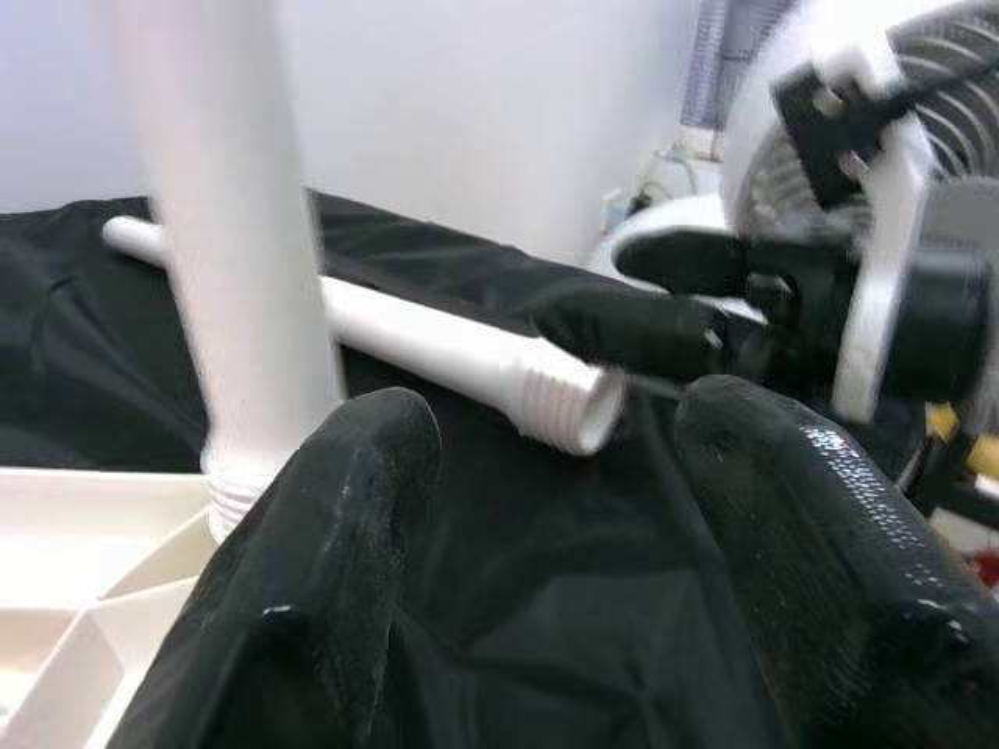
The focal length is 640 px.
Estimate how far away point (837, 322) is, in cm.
18.6
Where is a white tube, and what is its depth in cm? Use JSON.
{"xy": [203, 70], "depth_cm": 13.2}
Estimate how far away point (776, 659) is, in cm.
7.2
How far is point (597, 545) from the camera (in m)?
0.240
